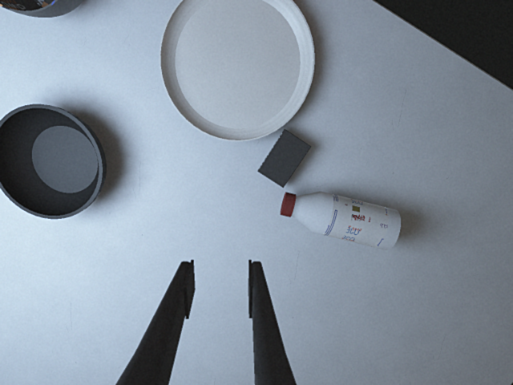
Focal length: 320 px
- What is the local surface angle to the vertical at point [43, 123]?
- 47°
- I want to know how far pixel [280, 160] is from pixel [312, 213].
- 0.08 meters
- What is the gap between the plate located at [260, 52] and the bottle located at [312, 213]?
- 0.07 meters
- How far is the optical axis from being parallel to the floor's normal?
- 13°
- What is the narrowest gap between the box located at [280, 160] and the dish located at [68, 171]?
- 0.19 meters
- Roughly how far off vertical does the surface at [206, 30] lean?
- 90°
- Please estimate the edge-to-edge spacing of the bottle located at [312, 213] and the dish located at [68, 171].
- 0.22 meters
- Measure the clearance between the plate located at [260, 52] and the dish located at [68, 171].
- 0.10 meters
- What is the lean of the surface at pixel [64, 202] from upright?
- 41°
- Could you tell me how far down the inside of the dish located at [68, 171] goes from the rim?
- 0.04 meters
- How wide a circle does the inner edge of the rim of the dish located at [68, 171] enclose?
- 0.13 meters
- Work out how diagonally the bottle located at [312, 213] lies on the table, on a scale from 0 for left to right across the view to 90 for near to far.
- 14°
